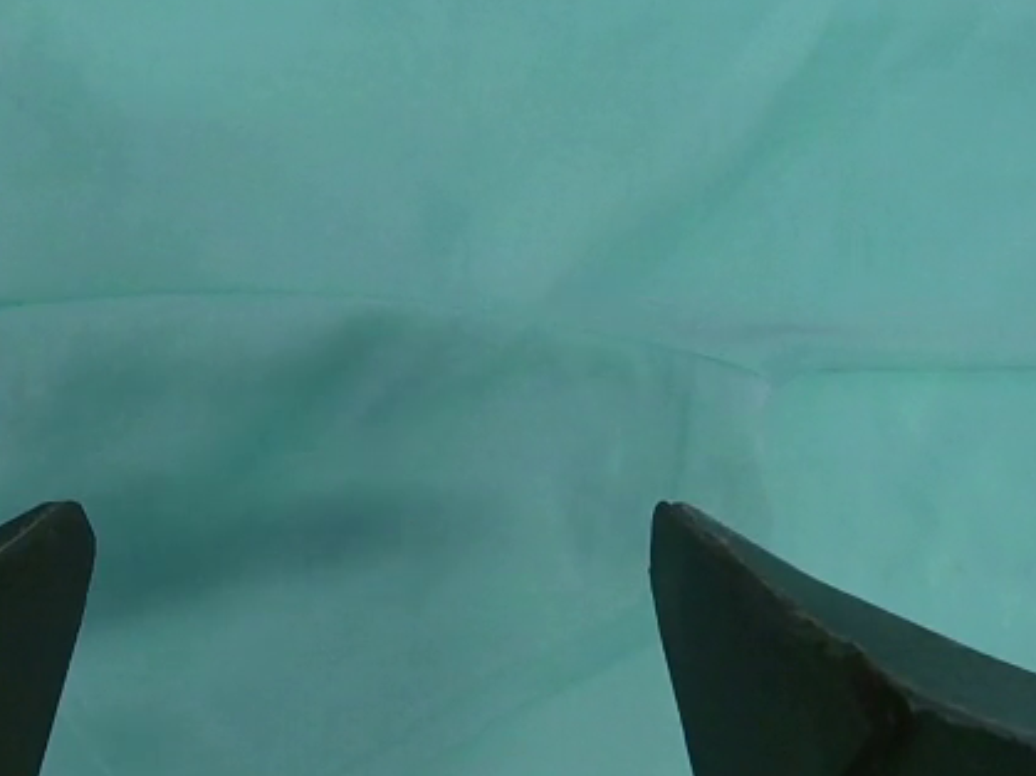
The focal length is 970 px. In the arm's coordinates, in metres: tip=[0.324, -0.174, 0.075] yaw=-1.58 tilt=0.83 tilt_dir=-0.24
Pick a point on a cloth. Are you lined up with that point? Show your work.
Cloth: pixel (357, 245)
Going straight down, the gripper lands at: (303, 462)
Offset right in the image ≈ 0.012 m
Offset up in the image ≈ 0.047 m
Image right, in the arm's axes = (cos(yaw), sin(yaw)) = (cos(-1.58), sin(-1.58)) = (-0.009, -1.000)
Image up, in the arm's axes = (-sin(yaw), cos(yaw)) = (1.000, -0.009)
Move = offset right × image right + offset up × image up = 0.012 × (-0.009, -1.000) + 0.047 × (1.000, -0.009) = (0.047, -0.012) m
Goal = tip + move = (0.324, -0.174) + (0.047, -0.012) = (0.371, -0.186) m
Distance to move = √(0.047² + (-0.012)²) = 0.049 m
Lined up (within 0.02 m)? 0.049 ≥ 0.02, so no
